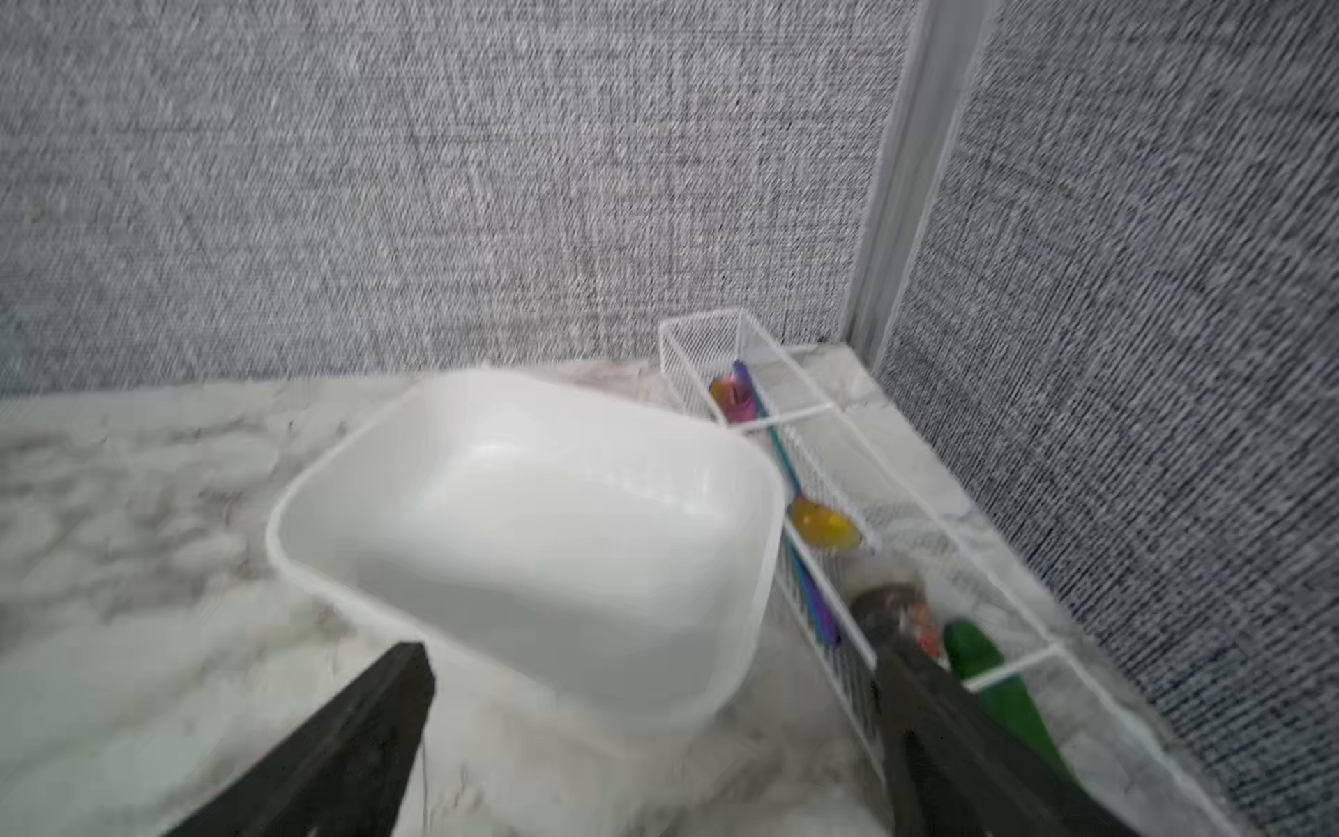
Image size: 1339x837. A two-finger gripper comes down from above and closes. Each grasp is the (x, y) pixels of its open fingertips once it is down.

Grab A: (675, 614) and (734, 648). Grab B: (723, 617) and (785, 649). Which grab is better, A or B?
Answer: B

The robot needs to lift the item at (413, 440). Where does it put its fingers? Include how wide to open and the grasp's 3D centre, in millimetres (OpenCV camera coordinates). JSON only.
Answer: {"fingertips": [[423, 705], [467, 640]], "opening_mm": 28, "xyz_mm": [-90, 107, 204]}

